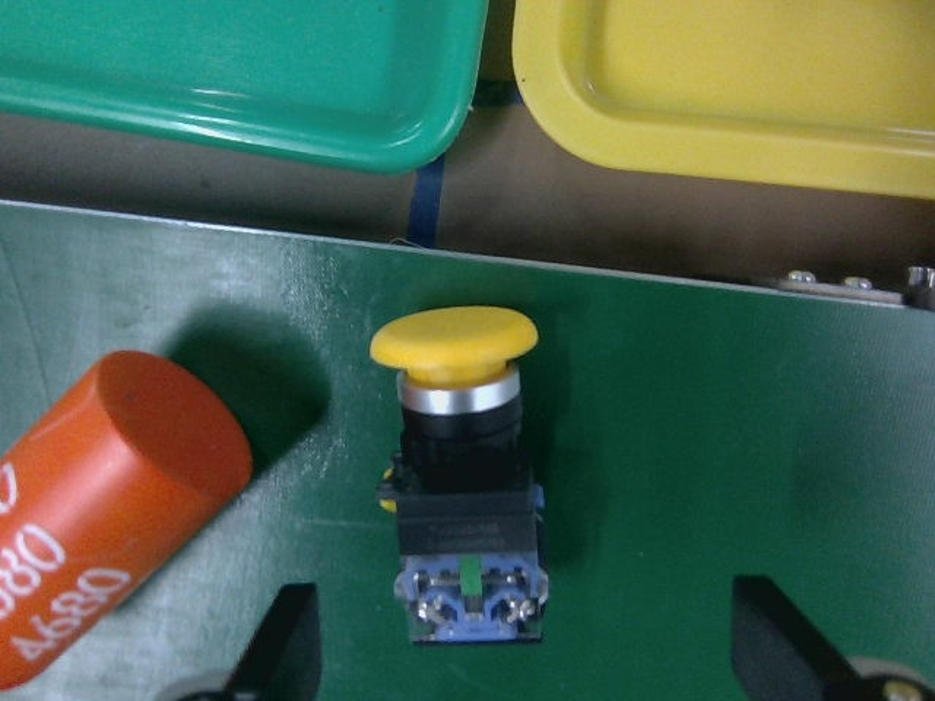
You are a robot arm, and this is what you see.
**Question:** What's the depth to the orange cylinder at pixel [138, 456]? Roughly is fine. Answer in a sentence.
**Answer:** The camera is separated from the orange cylinder by 0.15 m.

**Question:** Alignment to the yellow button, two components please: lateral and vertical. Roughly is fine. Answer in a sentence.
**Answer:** You point straight at the yellow button after moving 0.02 m left and 0.06 m up.

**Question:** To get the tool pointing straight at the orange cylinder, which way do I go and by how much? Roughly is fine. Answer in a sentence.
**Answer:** Aligning the claw with the orange cylinder in the tool frame takes 0.08 m left and 0.04 m up.

